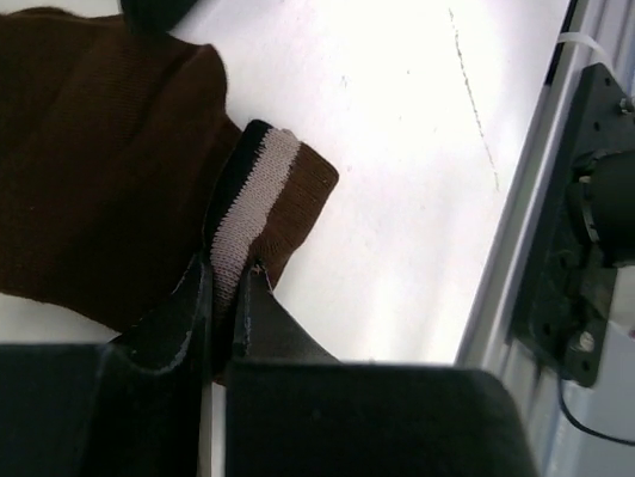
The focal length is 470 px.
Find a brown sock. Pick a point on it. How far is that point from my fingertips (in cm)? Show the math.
Where the fingertips would meet: at (233, 266), depth ≈ 14.9 cm
Brown sock: at (54, 147), depth ≈ 13.5 cm
Forward = object depth − fingertip depth = 13.5 − 14.9 = -1.4 cm
Right of the fingertips ≈ -5.1 cm
Down from the fingertips ≈ -3.6 cm
Distance = √(forward² + right² + down²) = √((-1.4)² + (-5.1)² + (-3.6)²) = 6.4 cm
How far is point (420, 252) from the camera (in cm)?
21.5
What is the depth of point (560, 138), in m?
0.282
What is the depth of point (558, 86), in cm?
29.5
